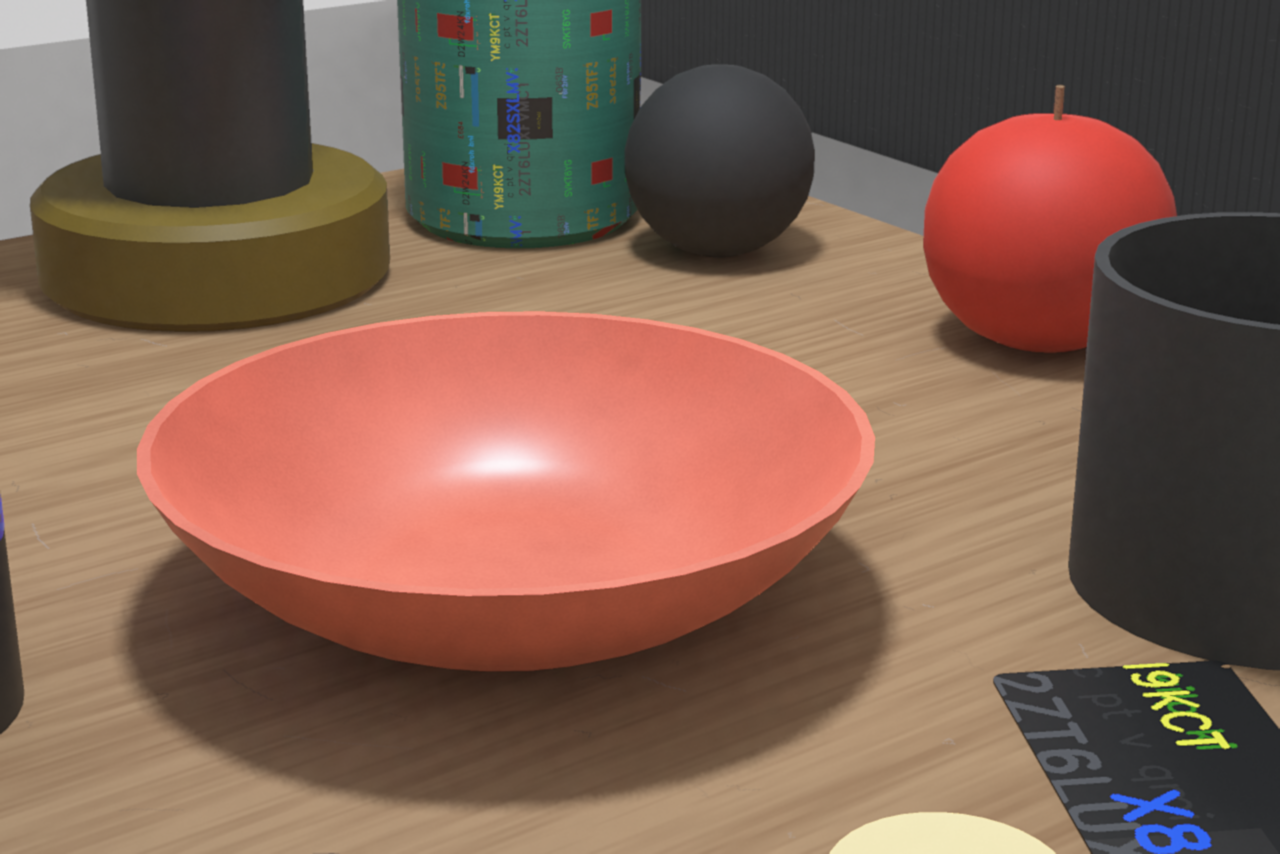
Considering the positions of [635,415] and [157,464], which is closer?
[157,464]

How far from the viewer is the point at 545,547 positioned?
51.9 cm

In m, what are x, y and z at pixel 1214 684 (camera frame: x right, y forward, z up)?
(0.125, 0.463, -0.056)

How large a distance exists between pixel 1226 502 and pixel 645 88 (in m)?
4.387

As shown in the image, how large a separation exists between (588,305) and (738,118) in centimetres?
8.1

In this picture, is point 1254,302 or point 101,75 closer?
point 1254,302

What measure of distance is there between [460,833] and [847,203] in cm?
357.3

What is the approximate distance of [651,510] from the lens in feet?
1.757

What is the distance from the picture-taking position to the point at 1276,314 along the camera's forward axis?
52.7cm

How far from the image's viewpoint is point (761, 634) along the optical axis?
1.593 ft

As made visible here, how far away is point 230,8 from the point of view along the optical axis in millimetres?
661

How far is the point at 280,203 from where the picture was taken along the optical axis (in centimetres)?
68.6

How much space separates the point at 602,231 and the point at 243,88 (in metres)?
0.150

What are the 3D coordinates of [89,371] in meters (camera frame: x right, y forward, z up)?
(-0.167, 0.642, 0.017)

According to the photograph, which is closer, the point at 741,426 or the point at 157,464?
the point at 157,464

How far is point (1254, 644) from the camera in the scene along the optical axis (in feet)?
1.539

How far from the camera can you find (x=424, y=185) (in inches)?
29.87
